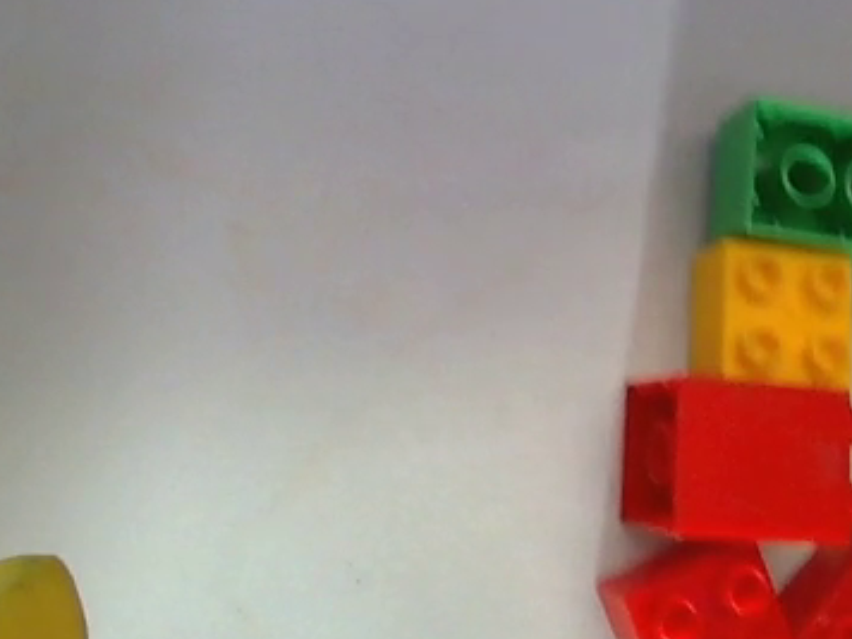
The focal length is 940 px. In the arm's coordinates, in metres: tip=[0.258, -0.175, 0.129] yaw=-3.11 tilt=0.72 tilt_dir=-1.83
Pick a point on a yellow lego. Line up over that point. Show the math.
Yellow lego: pixel (769, 302)
Spot straight below the gripper: (378, 537)
Offset right in the image ≈ 0.084 m
Offset up in the image ≈ 0.049 m
Image right, in the arm's axes = (cos(yaw), sin(yaw)) = (cos(-3.11), sin(-3.11)) = (-1.000, -0.032)
Image up, in the arm's axes = (-sin(yaw), cos(yaw)) = (0.032, -1.000)
Move = offset right × image right + offset up × image up = 0.084 × (-1.000, -0.032) + 0.049 × (0.032, -1.000) = (-0.082, -0.052) m
New position = tip + move = (0.258, -0.175) + (-0.082, -0.052) = (0.176, -0.227) m
Length of the move = √((-0.082)² + (-0.052)²) = 0.097 m
Lined up before the move (within 0.02 m)? 0.097 ≥ 0.02, so no
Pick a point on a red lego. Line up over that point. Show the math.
Red lego: pixel (728, 458)
Spot straight below the gripper: (378, 537)
Offset right in the image ≈ 0.066 m
Offset up in the image ≈ 0.015 m
Image right, in the arm's axes = (cos(yaw), sin(yaw)) = (cos(-3.11), sin(-3.11)) = (-1.000, -0.032)
Image up, in the arm's axes = (-sin(yaw), cos(yaw)) = (0.032, -1.000)
Move = offset right × image right + offset up × image up = 0.066 × (-1.000, -0.032) + 0.015 × (0.032, -1.000) = (-0.066, -0.017) m
New position = tip + move = (0.258, -0.175) + (-0.066, -0.017) = (0.192, -0.192) m
Length of the move = √((-0.066)² + (-0.017)²) = 0.068 m
Lined up before the move (within 0.02 m)? 0.068 ≥ 0.02, so no
